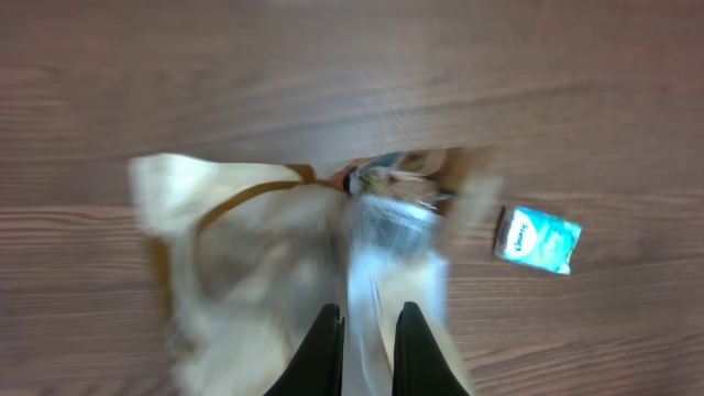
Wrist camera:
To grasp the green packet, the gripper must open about 5 cm.
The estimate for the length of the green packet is 8 cm.
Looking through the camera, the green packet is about 35 cm away.
